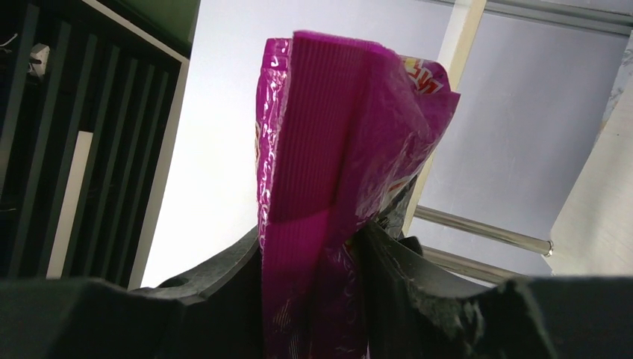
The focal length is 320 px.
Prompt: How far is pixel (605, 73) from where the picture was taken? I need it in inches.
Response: 25.8 inches.

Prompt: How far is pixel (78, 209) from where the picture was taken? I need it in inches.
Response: 76.1 inches.

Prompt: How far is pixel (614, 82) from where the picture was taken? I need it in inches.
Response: 25.7 inches.

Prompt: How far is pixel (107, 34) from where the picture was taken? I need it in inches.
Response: 71.3 inches.

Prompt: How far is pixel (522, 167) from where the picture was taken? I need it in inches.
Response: 27.4 inches.

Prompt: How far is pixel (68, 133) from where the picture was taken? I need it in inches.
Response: 68.3 inches.

